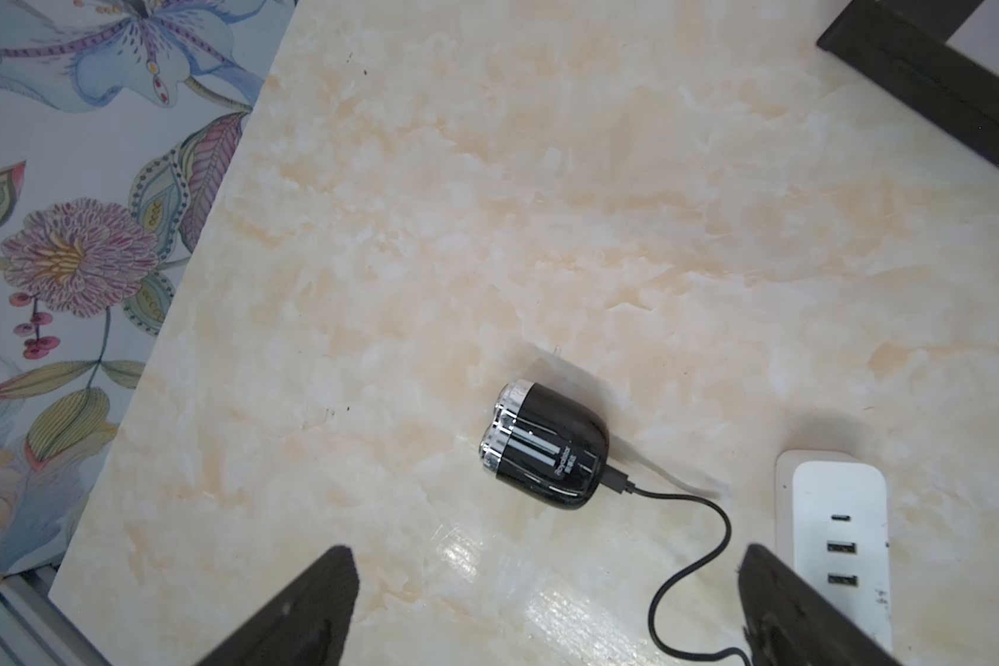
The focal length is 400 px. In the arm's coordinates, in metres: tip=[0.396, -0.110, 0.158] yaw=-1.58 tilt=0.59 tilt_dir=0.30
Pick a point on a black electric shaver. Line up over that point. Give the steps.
Black electric shaver: at (545, 453)
Going straight down, the gripper lands at: (593, 466)
Gap right in the picture ≈ -0.026 m
Gap up in the picture ≈ 0.006 m
Picture right, in the arm's axes = (cos(yaw), sin(yaw)) = (cos(-1.58), sin(-1.58)) = (-0.009, -1.000)
Picture up, in the arm's axes = (-sin(yaw), cos(yaw)) = (1.000, -0.009)
Move = gap right × picture right + gap up × picture up = -0.026 × (-0.009, -1.000) + 0.006 × (1.000, -0.009) = (0.006, 0.026) m
Target = tip + move = (0.396, -0.110) + (0.006, 0.026) = (0.402, -0.084) m
Length of the move = √(0.006² + 0.026²) = 0.027 m
Lined up before the move (within 0.02 m)? 0.027 ≥ 0.02, so no
